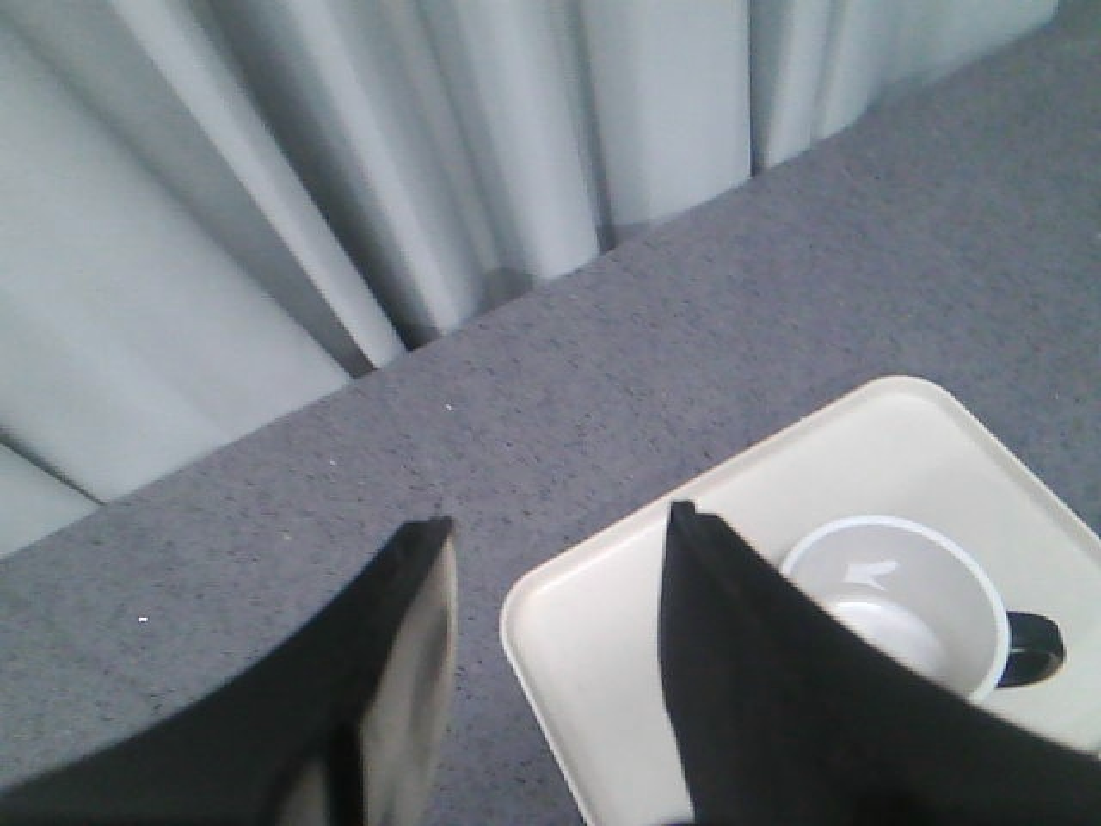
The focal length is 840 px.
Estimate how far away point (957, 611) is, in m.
0.39
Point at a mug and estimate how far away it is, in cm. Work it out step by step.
Pixel: (891, 577)
Opposite edges: (823, 525), (1029, 682)
Size in pixels = sqrt((1029 - 823)**2 + (682 - 525)**2) = 259 px
True size ~ 11.7 cm
Distance from the camera = focal length * true size / size in pixels = 840 * 11.7 / 259 = 37.9 cm
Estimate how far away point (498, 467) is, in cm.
54.8
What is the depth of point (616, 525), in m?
0.49
